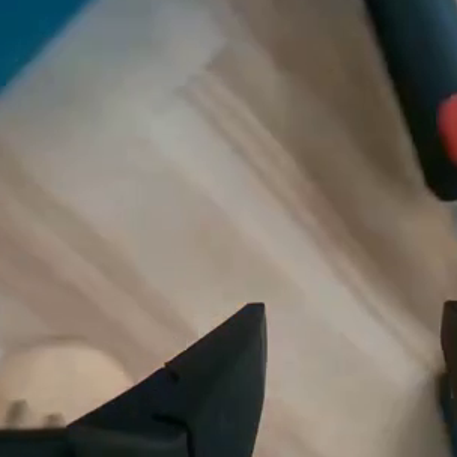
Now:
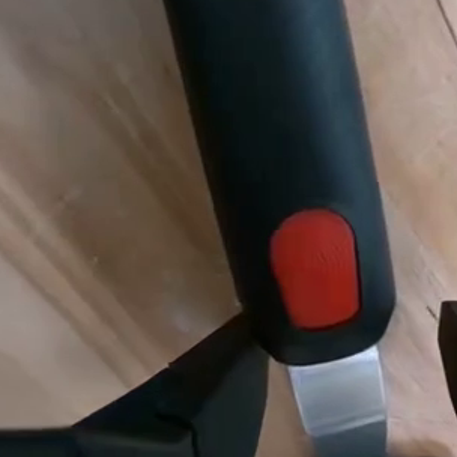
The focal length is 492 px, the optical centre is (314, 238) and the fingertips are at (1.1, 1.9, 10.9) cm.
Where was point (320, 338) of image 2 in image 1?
out of view
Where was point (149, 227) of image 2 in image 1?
[348, 155]
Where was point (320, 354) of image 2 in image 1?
out of view
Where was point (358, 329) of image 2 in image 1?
out of view
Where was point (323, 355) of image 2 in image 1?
out of view
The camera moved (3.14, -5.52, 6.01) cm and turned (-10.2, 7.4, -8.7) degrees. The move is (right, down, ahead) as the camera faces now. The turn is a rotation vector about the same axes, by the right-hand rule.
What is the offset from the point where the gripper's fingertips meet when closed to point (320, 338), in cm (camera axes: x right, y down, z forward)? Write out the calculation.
Match in image 1: out of view, so can't triangulate
Depth by eye ≈ 8.9 cm
Right of the camera = (x - centre x) * depth / focal length = (320 - 314) * 8.9 / 492 = 0.1 cm
Down from the camera = (y - centre y) * depth / focal length = (338 - 238) * 8.9 / 492 = 1.8 cm
Offset = (right, down, depth) - fingertips = (0.1, 1.8, 8.9) - (1.1, 1.9, 10.9) = (-1.0, -0.1, -2.0) cm
Between the fingers? yes
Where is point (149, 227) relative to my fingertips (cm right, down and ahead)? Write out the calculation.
Match in image 1: (348, 155)
Lens distortion: small
With the camera's turn undone = (348, 155) rotated by (10.2, -7.4, 8.7) degrees = (304, 63)
Shift in y = 63 - 227 = -164 px
Pixels from centre = 63 - 238 = -175 px
Depth = (focal length * move down - pixels from centre * move ahead) / shift = (492 * (-5.52) - (-175) * 6.01) / (-164) = (-2715.84 - (-1051.75)) / (-164) = -1664.09 / (-164) = 10.1 cm
Right of the camera = (x - centre x) * depth / focal length = (149 - 314) * 10.1 / 492 = -3.4 cm
Down from the camera = (y - centre y) * depth / focal length = (227 - 238) * 10.1 / 492 = -0.2 cm
Offset = (right, down, depth) - fingertips = (-3.4, -0.2, 10.1) - (1.1, 1.9, 10.9) = (-4.5, -2.1, -0.8) cm
Between the fingers? no
